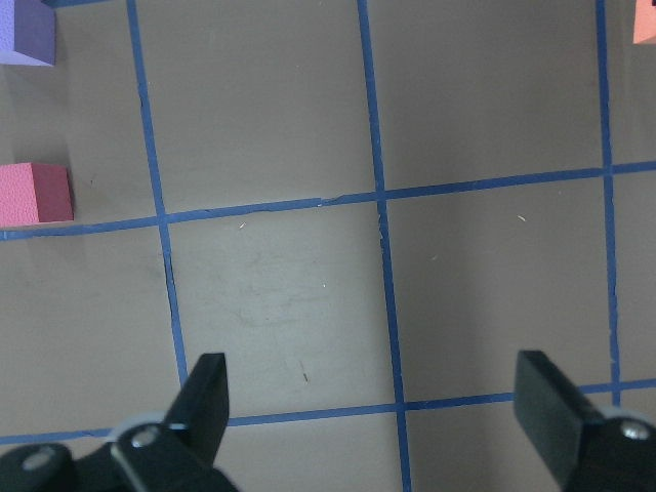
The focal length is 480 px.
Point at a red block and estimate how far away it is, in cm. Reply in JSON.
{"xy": [35, 194], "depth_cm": 46.7}
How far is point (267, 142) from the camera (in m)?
0.512
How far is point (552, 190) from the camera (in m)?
0.508
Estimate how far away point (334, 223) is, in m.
0.519
